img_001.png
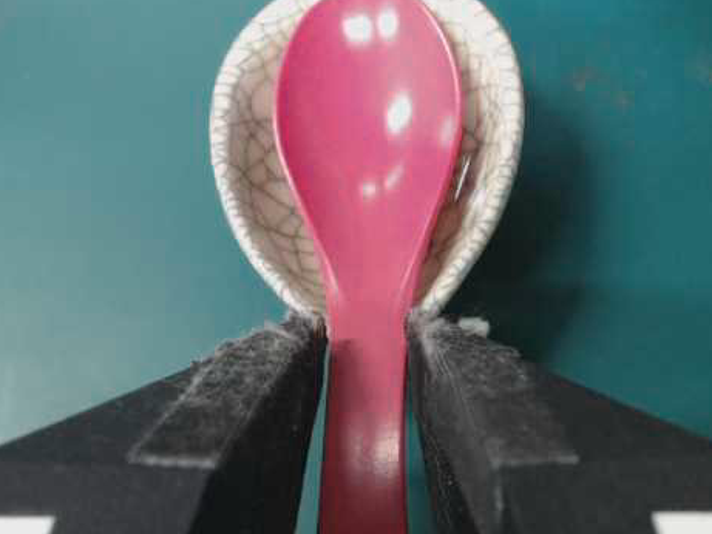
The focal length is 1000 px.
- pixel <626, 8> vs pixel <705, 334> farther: pixel <626, 8>
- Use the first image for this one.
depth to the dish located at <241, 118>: 214 mm
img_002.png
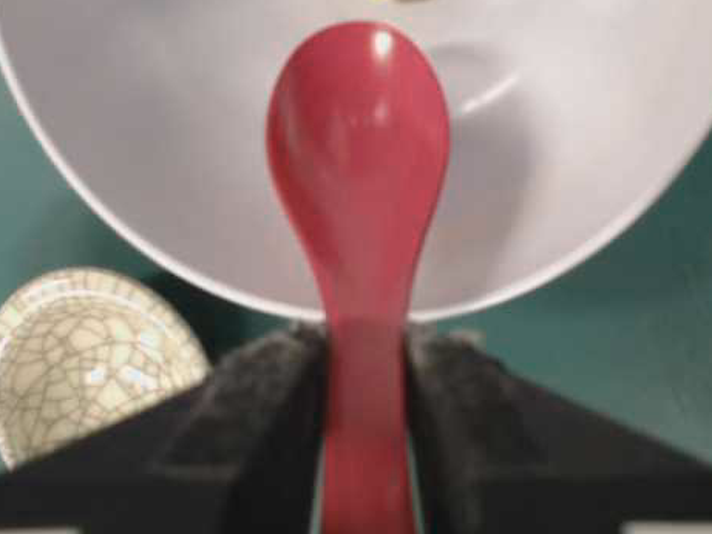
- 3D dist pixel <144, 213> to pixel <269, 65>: 62 mm
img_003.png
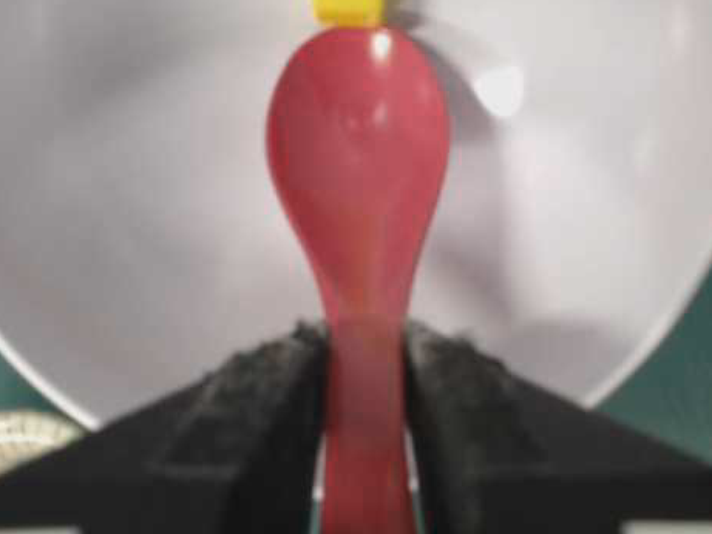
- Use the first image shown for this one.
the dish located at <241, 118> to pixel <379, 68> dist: 32 mm
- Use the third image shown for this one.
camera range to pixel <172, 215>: 242 mm
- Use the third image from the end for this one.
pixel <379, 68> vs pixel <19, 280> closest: pixel <379, 68>
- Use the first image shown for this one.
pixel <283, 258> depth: 202 mm
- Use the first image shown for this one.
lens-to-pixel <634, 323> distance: 206 mm
